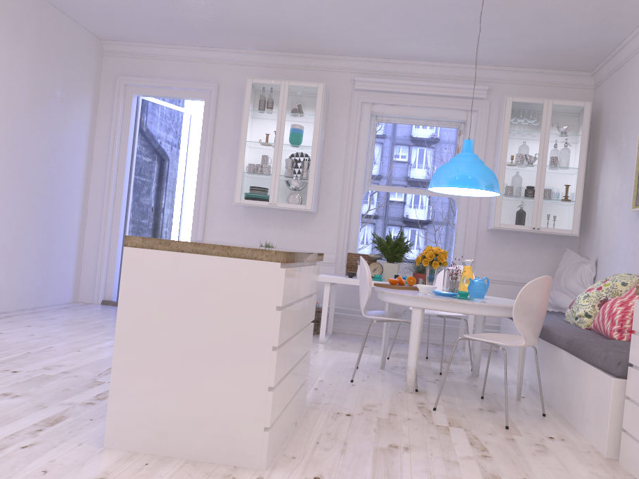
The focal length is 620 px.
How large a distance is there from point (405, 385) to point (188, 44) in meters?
4.53

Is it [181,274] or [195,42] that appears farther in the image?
[195,42]

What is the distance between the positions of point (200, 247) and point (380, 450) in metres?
1.21

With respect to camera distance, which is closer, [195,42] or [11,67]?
[11,67]

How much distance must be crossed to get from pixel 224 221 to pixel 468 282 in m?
3.14

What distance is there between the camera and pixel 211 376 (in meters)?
2.40

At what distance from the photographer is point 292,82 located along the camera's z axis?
6.35 meters

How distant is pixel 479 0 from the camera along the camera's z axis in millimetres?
4864

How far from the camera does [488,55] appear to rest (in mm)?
6110

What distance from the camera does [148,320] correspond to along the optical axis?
8.01ft

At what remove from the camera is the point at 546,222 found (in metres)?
5.99

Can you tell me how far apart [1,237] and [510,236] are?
16.1ft

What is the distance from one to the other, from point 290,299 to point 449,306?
161 centimetres

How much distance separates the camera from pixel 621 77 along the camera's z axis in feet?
18.2

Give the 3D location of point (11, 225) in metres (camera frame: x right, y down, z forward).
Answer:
(-2.80, -0.12, 5.69)

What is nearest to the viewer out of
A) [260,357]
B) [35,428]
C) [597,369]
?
[260,357]

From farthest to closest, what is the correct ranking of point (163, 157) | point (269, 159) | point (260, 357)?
1. point (163, 157)
2. point (269, 159)
3. point (260, 357)

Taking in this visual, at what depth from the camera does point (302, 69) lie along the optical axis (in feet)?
22.1

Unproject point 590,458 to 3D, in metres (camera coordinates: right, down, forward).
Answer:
(1.29, 1.04, 2.91)

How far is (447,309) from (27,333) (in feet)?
10.4

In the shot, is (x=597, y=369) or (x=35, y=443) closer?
(x=35, y=443)

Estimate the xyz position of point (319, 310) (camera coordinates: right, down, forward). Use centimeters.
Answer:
(0, 72, 625)

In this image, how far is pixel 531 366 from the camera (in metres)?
4.68
